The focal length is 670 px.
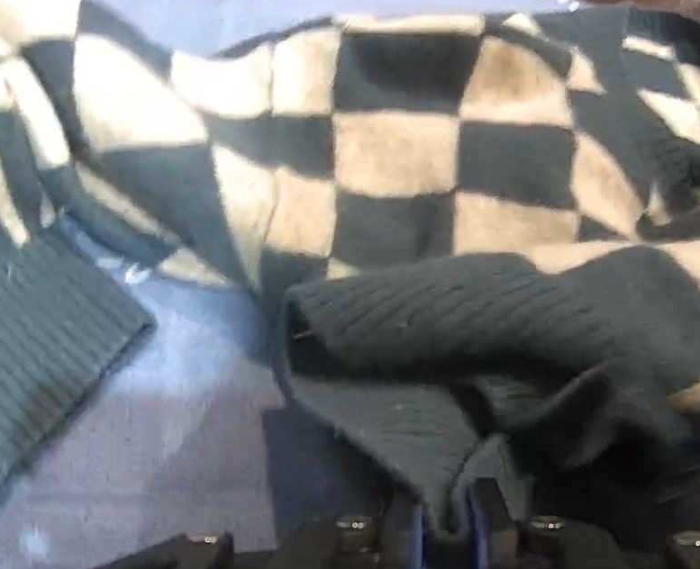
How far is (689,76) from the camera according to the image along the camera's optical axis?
33.1 cm

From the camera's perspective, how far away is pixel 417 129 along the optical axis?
25.6 centimetres

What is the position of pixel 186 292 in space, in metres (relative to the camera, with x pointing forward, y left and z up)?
(0.243, 0.060, -0.002)

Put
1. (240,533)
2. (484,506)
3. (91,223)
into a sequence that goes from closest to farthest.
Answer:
(484,506) < (240,533) < (91,223)

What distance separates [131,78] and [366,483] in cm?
17.2

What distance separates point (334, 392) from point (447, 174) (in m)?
0.113

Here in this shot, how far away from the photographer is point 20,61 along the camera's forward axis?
23.7 cm

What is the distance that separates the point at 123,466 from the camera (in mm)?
207

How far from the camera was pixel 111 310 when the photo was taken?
0.763 feet

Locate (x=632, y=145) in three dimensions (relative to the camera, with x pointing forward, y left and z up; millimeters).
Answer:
(278, -125, 65)

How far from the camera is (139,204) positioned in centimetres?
24.3

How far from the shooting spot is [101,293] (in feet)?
0.775

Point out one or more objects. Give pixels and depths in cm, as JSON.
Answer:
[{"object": "light blue sheet", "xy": [139, 455], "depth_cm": 21.0}]

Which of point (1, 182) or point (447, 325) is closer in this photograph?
point (447, 325)

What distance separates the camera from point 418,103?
0.877 ft

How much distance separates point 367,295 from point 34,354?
0.131 meters

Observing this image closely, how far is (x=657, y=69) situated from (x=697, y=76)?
0.118 ft

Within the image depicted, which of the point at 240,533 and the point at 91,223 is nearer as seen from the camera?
the point at 240,533
